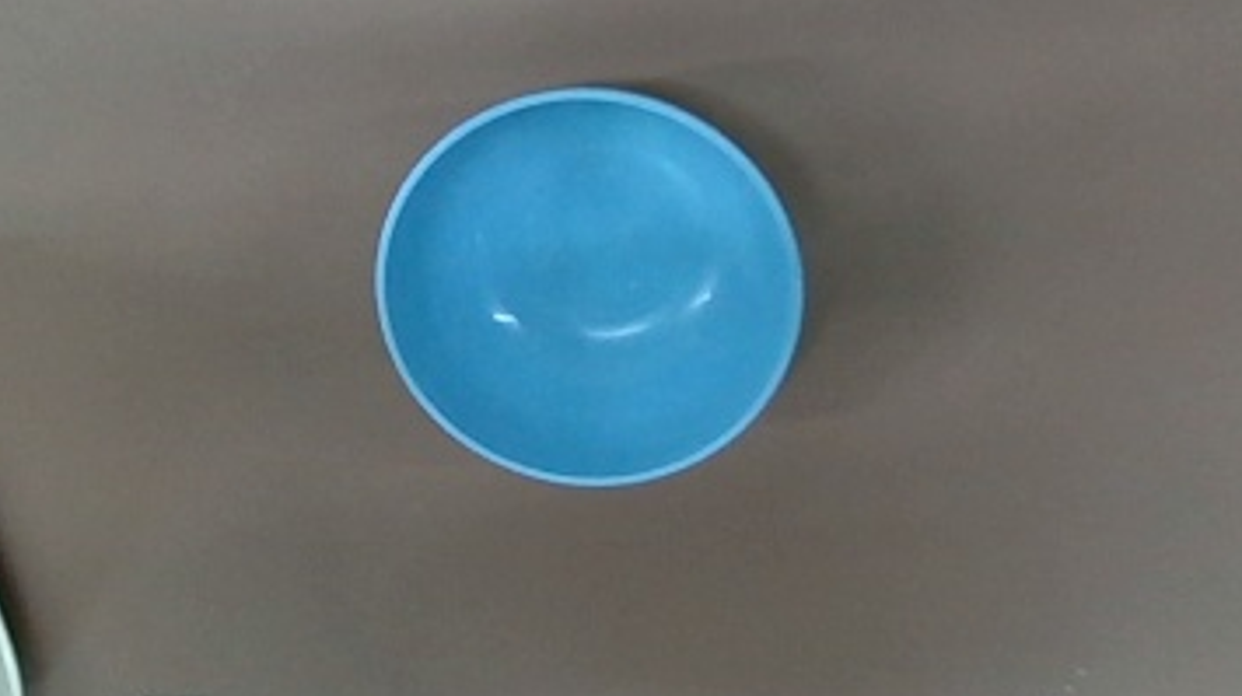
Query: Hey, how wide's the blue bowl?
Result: 5.3in
